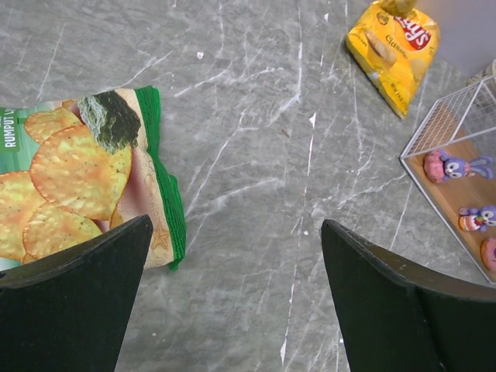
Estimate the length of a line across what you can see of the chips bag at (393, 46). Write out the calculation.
True size ≈ 15.4 cm
Endpoints: (362, 14), (423, 76)
Apparent size = √((423 − 362)² + (76 − 14)²) = 87 px
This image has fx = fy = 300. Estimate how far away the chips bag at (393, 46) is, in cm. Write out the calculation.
Distance from the camera = focal length × true size / apparent size = 300 × 15.4 / 87 = 53.1 cm
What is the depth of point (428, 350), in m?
0.064
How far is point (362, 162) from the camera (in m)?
0.461
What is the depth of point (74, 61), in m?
0.303
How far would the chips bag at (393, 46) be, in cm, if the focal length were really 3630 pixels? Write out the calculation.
Distance from the camera = focal length × true size / apparent size = 3630 × 15.4 / 87 = 642.6 cm
